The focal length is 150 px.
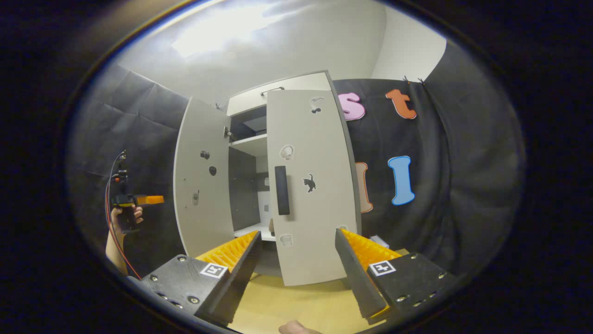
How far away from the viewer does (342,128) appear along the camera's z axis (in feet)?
1.53

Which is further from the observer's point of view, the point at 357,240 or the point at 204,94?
the point at 204,94

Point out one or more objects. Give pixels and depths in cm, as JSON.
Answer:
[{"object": "cabinet", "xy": [259, 139], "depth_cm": 61.5}]

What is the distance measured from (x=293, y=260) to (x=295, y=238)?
0.275ft

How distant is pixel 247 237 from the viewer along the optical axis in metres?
0.13

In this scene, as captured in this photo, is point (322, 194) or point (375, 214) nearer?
point (322, 194)

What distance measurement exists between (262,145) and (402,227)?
985 mm

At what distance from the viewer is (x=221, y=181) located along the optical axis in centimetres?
53.3

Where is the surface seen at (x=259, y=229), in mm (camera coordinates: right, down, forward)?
(-173, 310, 620)

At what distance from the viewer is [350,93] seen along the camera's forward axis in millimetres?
840

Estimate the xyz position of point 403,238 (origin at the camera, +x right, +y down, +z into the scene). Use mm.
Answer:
(677, 492, 674)

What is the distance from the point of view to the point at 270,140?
0.43 meters

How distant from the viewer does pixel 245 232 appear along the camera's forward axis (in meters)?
0.57

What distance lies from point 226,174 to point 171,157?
0.54m

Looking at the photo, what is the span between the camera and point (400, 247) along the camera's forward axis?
2.190ft

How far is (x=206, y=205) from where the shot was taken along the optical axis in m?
0.42

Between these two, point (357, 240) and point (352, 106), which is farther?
point (352, 106)

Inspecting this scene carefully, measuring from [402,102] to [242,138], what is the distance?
42.26 inches
